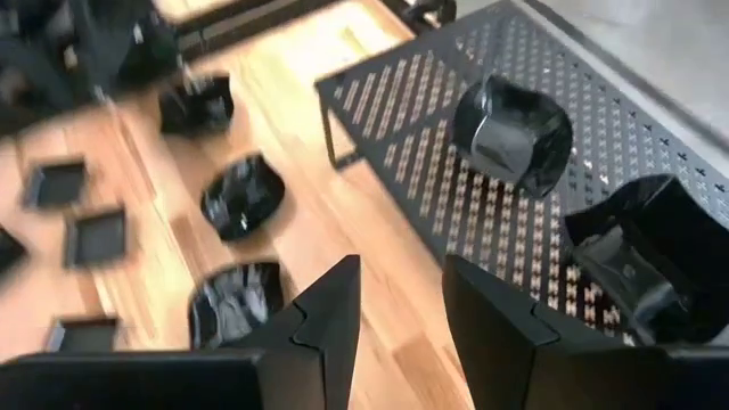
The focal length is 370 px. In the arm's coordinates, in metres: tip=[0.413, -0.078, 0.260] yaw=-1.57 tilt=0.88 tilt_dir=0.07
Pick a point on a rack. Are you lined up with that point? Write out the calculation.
Rack: at (424, 146)
Going straight down, the gripper lands at: (406, 366)
Offset right in the image ~ 0.019 m
Offset up in the image ~ 0.143 m
Image right, in the arm's axes = (cos(yaw), sin(yaw)) = (cos(-1.57), sin(-1.57)) = (0.001, -1.000)
Image up, in the arm's axes = (-sin(yaw), cos(yaw)) = (1.000, 0.001)
Move = offset right * image right + offset up * image up = 0.019 * (0.001, -1.000) + 0.143 * (1.000, 0.001) = (0.143, -0.019) m
Target = tip + move = (0.413, -0.078) + (0.143, -0.019) = (0.556, -0.097) m
Distance to move = sqrt(0.143**2 + (-0.019)**2) = 0.144 m
Lined up (within 0.02 m)? 0.144 >= 0.02, so no
